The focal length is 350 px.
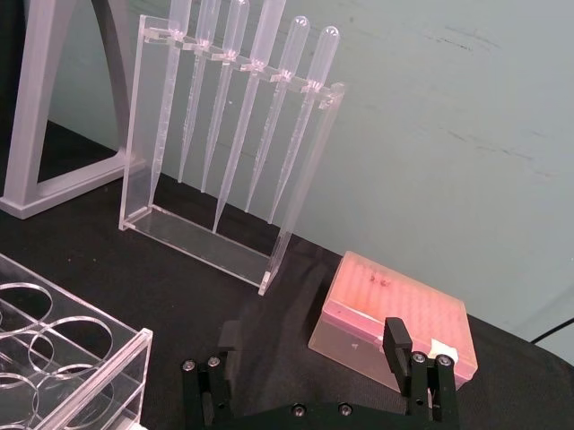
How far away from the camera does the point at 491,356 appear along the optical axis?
0.35 meters

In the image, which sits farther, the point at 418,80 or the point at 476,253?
the point at 476,253

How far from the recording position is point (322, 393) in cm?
25.4

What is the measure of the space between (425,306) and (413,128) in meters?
0.42

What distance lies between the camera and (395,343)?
0.494ft

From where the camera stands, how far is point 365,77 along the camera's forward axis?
1.999 ft

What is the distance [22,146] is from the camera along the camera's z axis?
296mm

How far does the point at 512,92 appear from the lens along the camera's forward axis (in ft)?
1.81

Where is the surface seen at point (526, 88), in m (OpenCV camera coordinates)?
(0.371, -0.198, 0.542)

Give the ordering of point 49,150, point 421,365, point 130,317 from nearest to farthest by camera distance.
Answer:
point 421,365 < point 130,317 < point 49,150

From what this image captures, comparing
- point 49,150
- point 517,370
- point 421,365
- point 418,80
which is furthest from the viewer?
point 418,80

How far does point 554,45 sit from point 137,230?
0.62m

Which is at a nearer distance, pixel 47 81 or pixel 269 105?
pixel 47 81

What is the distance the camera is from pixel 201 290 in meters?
0.30

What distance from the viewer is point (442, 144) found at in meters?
0.62

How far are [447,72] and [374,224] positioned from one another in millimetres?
305

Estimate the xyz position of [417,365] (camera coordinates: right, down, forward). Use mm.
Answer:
(52, 60, 139)

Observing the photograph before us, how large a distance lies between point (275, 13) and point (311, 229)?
1.815 ft

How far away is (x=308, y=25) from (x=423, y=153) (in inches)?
17.84

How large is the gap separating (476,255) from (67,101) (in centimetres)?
98.8

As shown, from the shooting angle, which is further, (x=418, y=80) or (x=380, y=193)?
(x=380, y=193)

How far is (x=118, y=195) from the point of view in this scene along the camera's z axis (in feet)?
1.31

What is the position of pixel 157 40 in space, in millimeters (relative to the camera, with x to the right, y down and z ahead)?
(-98, -134, 267)
